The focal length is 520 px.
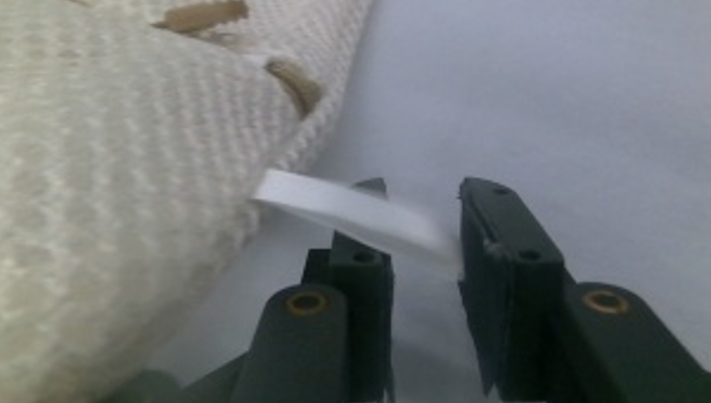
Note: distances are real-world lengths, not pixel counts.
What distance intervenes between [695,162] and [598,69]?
0.036 metres

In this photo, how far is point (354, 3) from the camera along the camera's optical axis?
0.535 feet

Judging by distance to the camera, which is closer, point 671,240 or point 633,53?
point 671,240

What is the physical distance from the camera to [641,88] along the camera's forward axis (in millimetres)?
139

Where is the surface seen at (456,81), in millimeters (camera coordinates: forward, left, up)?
(145, -29, 34)

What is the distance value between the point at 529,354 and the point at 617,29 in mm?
119

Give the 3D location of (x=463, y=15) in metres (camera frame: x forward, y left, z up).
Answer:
(0.157, -0.033, 0.058)

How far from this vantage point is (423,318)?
0.314 feet

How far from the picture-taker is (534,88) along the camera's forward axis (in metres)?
0.142

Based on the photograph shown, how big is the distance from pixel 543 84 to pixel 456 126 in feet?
0.096

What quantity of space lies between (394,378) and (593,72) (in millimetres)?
101

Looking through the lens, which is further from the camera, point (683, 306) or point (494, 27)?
point (494, 27)

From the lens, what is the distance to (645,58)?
0.144 m

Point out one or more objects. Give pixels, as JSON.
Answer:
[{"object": "white tag", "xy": [351, 212]}]

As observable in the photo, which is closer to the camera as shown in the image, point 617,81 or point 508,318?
point 508,318

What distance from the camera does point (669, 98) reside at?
0.137 meters

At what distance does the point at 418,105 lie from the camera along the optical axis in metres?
0.143

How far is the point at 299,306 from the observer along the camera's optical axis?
0.073m
